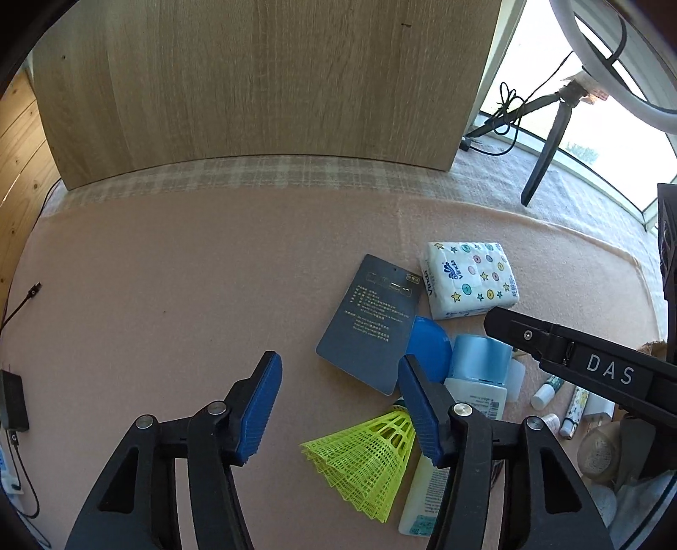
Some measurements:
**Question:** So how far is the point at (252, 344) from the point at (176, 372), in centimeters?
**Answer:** 6.1 centimeters

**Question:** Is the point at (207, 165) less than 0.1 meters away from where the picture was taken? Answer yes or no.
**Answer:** no

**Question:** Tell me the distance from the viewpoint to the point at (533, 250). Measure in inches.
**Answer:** The point at (533, 250) sits about 8.9 inches away.

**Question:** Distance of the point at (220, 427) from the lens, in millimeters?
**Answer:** Roughly 69 millimeters.

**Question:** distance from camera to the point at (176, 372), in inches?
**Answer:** The camera is 5.8 inches from the point at (176, 372).

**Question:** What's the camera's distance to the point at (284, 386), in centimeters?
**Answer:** Its depth is about 15.4 centimeters.

